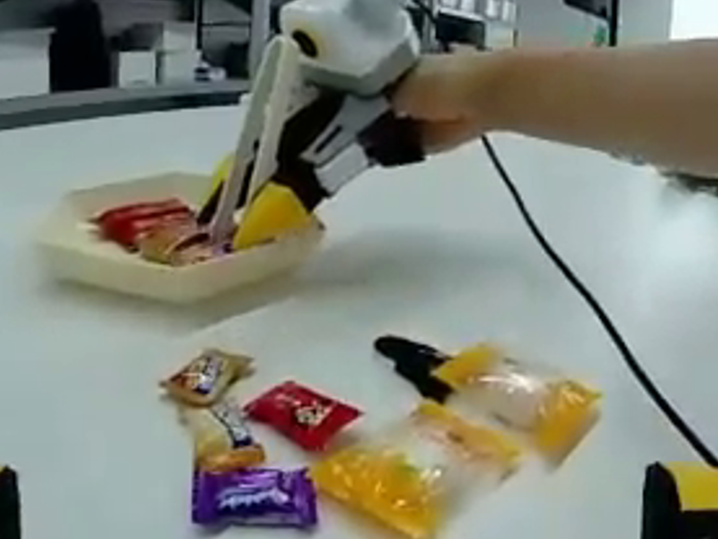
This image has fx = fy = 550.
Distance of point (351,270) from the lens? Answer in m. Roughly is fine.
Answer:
Looks like 0.38 meters.
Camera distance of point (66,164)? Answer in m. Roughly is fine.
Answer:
Somewhere near 0.62 meters.
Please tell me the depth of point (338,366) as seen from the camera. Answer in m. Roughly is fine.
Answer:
That's 0.27 meters.
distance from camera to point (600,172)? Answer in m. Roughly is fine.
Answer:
Close to 0.82 meters.
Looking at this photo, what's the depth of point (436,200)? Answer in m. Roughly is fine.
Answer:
Maybe 0.57 meters.
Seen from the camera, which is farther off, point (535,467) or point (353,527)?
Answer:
It's point (535,467).
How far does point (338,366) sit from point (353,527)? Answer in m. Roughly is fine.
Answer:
About 0.10 meters.
